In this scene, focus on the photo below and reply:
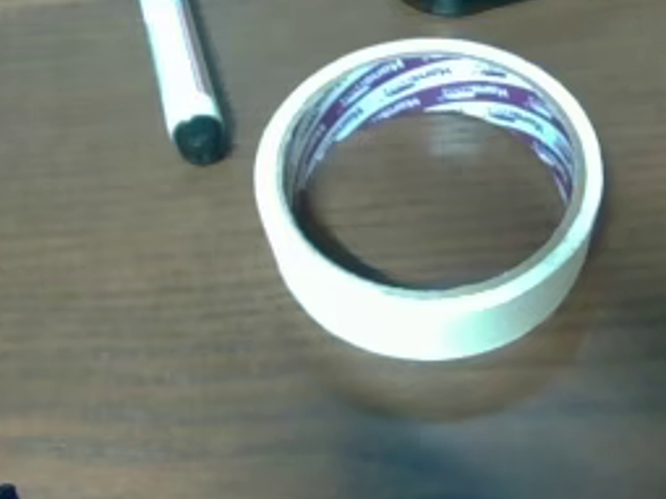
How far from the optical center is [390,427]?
206 mm

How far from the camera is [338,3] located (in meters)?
0.286

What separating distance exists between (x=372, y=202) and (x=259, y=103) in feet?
0.174

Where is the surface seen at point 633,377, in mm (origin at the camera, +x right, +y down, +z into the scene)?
(75, 32, 204)

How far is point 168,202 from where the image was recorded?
0.250 m

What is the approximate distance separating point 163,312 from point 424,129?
92mm

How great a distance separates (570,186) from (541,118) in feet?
0.075

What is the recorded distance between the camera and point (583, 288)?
219 millimetres

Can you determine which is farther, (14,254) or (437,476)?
(14,254)

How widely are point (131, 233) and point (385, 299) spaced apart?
0.086 m

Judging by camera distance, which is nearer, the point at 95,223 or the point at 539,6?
the point at 95,223

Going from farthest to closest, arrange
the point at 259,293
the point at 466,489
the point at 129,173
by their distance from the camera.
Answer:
the point at 129,173
the point at 259,293
the point at 466,489

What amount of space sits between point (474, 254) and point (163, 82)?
107 mm

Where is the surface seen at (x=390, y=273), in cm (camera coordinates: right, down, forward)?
(1.6, 0.6, 22.9)

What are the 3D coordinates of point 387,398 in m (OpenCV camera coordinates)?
(0.014, 0.037, 0.210)

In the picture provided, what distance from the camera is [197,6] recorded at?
294 mm

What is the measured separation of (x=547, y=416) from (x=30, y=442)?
0.414 feet

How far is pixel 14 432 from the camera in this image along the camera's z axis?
21.7 centimetres

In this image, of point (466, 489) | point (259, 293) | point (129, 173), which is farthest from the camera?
point (129, 173)

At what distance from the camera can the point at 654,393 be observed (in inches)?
7.94

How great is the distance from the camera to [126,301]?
0.233 metres

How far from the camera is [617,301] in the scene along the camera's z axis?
0.216 meters

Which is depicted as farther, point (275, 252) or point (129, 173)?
point (129, 173)
